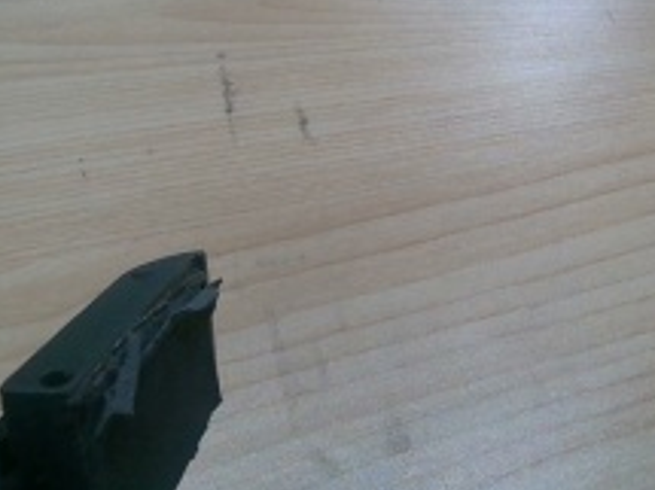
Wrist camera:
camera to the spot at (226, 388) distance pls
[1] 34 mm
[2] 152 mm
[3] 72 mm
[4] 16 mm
2
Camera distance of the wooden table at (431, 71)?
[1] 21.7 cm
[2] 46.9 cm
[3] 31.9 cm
1
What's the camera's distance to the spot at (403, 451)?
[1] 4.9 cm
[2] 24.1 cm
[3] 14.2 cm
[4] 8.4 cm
3
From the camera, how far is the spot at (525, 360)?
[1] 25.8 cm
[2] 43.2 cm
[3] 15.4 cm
3
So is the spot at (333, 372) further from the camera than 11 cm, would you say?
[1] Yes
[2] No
1
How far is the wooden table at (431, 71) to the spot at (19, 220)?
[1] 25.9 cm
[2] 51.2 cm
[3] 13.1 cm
3
